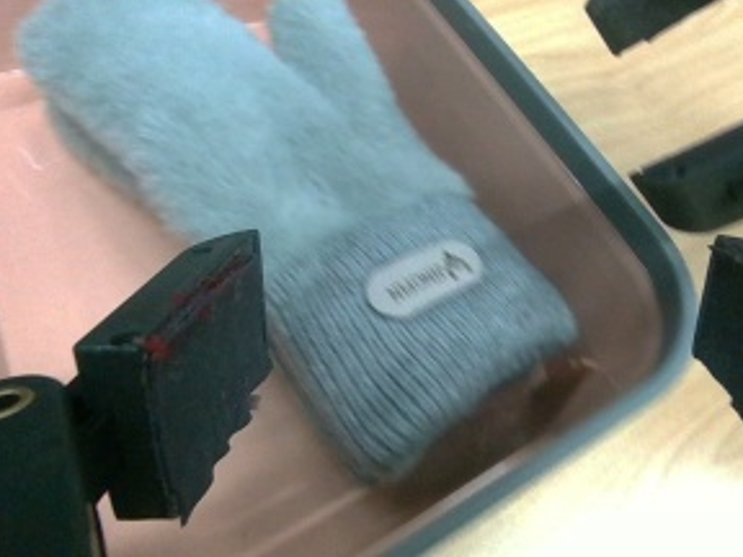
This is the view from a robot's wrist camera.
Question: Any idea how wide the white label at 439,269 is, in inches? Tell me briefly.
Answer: Best guess: 0.7 inches.

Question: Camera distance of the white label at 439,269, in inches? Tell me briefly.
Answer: Roughly 6.4 inches.

